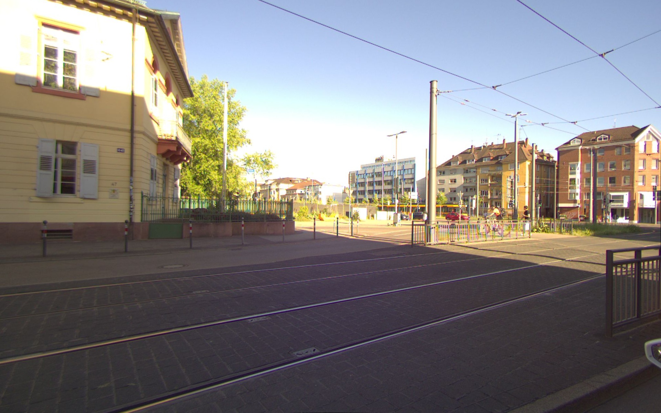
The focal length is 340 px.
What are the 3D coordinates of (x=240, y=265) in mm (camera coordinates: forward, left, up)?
(7905, 2160, -1264)

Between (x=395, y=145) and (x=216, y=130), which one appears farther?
(x=216, y=130)

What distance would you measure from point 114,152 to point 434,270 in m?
12.9

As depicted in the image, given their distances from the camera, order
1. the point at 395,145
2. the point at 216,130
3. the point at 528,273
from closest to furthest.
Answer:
1. the point at 528,273
2. the point at 395,145
3. the point at 216,130

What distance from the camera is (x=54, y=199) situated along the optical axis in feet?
41.0

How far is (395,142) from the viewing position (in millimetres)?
33552

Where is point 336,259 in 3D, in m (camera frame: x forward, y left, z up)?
(9.08, -0.10, -1.30)

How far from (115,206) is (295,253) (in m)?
8.18

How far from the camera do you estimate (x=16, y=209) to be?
1194 cm

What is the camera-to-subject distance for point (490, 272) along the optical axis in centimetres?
751

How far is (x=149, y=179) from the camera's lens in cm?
1556

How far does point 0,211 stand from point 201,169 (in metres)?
42.0

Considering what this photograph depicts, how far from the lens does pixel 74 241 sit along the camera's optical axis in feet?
40.3

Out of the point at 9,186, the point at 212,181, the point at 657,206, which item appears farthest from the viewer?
the point at 657,206

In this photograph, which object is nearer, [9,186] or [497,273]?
[497,273]

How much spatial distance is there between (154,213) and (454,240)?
46.2ft

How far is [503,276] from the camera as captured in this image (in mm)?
7068

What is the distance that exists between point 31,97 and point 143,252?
7.19 m

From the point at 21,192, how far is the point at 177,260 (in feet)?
25.3

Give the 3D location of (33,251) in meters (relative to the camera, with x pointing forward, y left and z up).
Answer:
(10.04, 8.87, -1.20)

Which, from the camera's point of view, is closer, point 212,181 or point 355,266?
point 355,266

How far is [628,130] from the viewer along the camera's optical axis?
73.8m

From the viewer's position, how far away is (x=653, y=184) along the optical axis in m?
71.1
